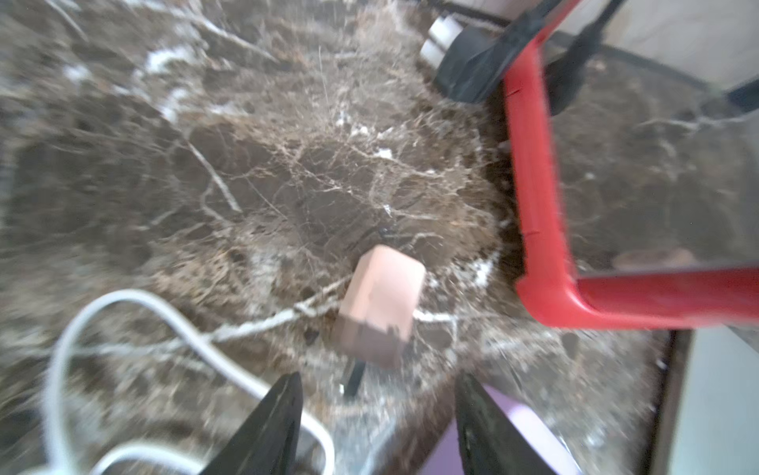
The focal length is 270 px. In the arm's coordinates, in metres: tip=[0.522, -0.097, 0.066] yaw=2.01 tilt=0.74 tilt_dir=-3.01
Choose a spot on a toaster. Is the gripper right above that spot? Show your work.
Toaster: pixel (531, 185)
Where the gripper would land: (352, 361)
Gap right in the picture ~ 0.097 m
Gap up in the picture ~ 0.088 m
Picture right, in the arm's axes = (cos(yaw), sin(yaw)) = (cos(2.01), sin(2.01)) = (-0.425, 0.905)
Picture up, in the arm's axes = (-sin(yaw), cos(yaw)) = (-0.905, -0.425)
Move = gap right * picture right + gap up * picture up = 0.097 * (-0.425, 0.905) + 0.088 * (-0.905, -0.425) = (-0.121, 0.050) m
New position = tip + move = (0.522, -0.097) + (-0.121, 0.050) = (0.401, -0.047) m
Distance to move = sqrt((-0.121)**2 + 0.050**2) = 0.131 m
Lined up (within 0.02 m)? 0.131 >= 0.02, so no
